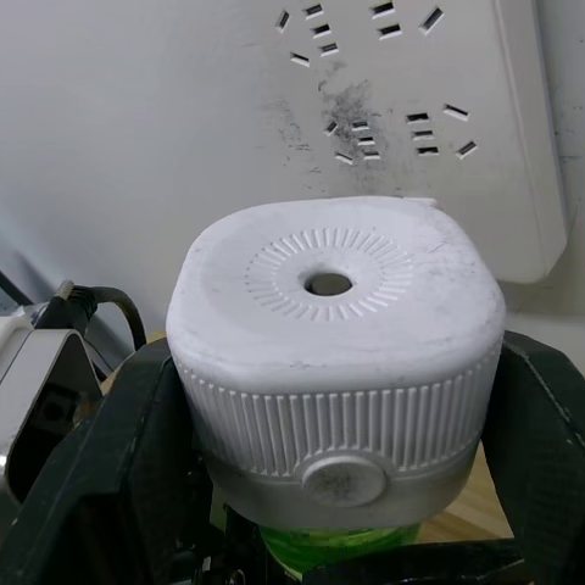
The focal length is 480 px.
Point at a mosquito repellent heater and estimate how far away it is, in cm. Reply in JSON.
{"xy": [333, 354], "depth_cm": 6.7}
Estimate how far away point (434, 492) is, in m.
0.082
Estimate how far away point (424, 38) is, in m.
0.131
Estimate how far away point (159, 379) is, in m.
0.077
